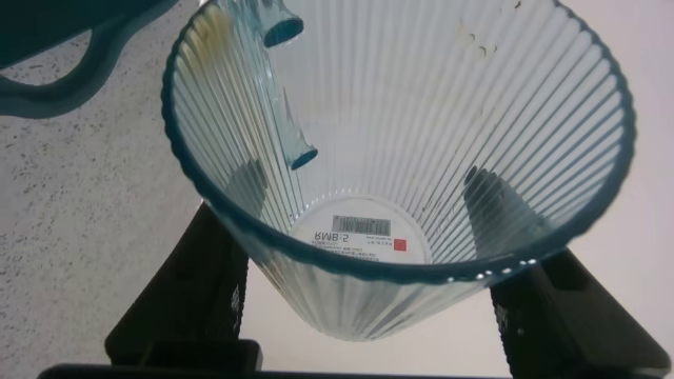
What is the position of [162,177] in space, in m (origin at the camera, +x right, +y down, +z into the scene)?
(-0.195, -0.018, 0.387)

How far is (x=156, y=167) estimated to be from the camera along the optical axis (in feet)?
1.197

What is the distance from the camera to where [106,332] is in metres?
0.412

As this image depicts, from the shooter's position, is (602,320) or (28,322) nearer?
(602,320)

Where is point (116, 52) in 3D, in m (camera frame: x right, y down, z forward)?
(-0.080, -0.052, 0.125)

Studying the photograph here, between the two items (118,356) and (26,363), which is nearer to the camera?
(118,356)

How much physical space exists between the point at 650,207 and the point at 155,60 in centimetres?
60.6

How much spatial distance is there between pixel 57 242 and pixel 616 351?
1.090 ft

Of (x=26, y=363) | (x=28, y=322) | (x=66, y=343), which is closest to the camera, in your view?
(x=28, y=322)

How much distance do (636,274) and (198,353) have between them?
610 mm

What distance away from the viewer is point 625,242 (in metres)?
0.464

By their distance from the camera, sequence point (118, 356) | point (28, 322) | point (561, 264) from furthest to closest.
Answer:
point (28, 322)
point (561, 264)
point (118, 356)

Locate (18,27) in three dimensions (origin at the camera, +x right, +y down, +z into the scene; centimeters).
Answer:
(-9.4, -4.9, 10.1)

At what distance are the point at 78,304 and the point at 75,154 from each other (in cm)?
17.3

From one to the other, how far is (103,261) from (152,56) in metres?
0.207

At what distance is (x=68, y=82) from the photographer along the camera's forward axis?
4.49 inches

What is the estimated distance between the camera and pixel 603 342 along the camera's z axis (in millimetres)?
67

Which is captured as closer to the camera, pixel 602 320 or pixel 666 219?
pixel 602 320

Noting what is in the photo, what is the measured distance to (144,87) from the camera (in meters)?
0.287

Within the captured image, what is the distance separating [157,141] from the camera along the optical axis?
345mm

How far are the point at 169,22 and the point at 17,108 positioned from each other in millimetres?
220

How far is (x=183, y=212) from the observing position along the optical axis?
0.499 metres

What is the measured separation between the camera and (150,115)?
31.3cm
